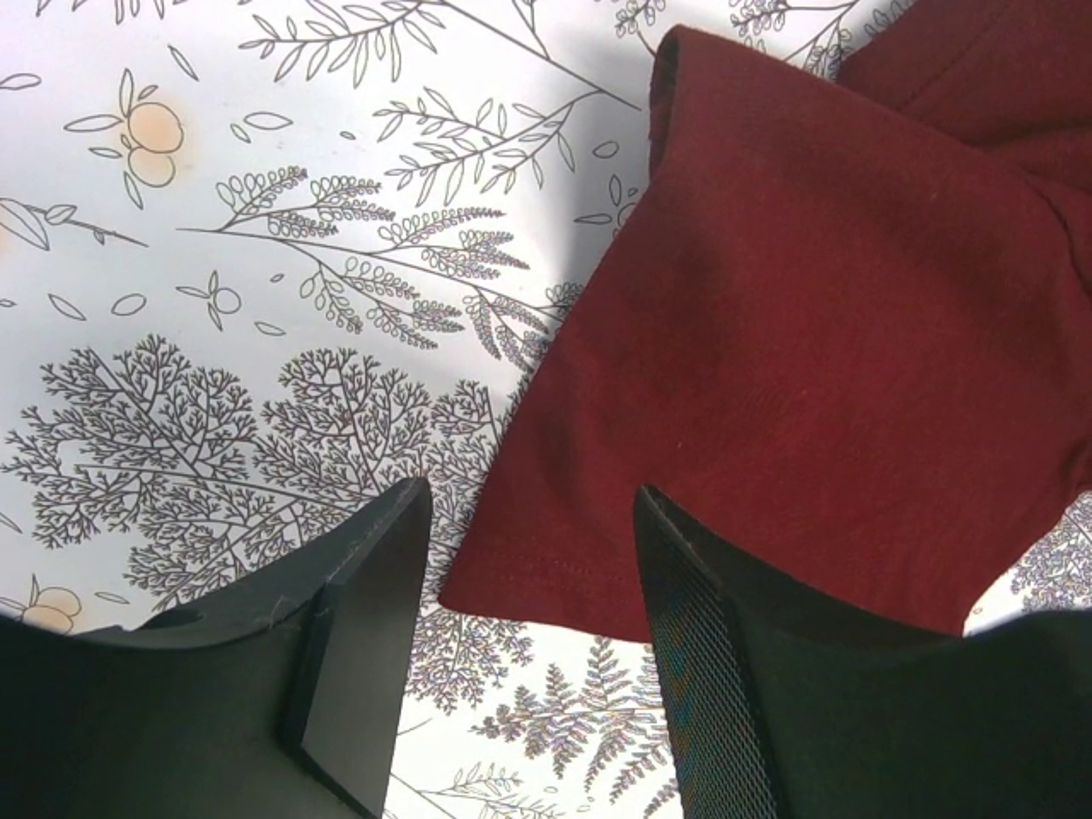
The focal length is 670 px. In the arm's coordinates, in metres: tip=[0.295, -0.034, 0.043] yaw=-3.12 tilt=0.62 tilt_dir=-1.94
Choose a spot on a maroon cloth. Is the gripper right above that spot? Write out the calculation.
Maroon cloth: at (828, 336)
Going straight down, the gripper lands at: (499, 452)
Offset right in the picture: about 0.088 m
Offset up in the picture: about 0.029 m
Picture right, in the arm's axes = (cos(yaw), sin(yaw)) = (cos(-3.12), sin(-3.12)) = (-1.000, -0.022)
Picture up, in the arm's axes = (-sin(yaw), cos(yaw)) = (0.022, -1.000)
Move = offset right * picture right + offset up * picture up = 0.088 * (-1.000, -0.022) + 0.029 * (0.022, -1.000) = (-0.087, -0.031) m
Target = tip + move = (0.295, -0.034) + (-0.087, -0.031) = (0.208, -0.065) m
Length of the move = sqrt((-0.087)^2 + (-0.031)^2) = 0.092 m
Lined up (within 0.02 m)? 0.092 >= 0.02, so no
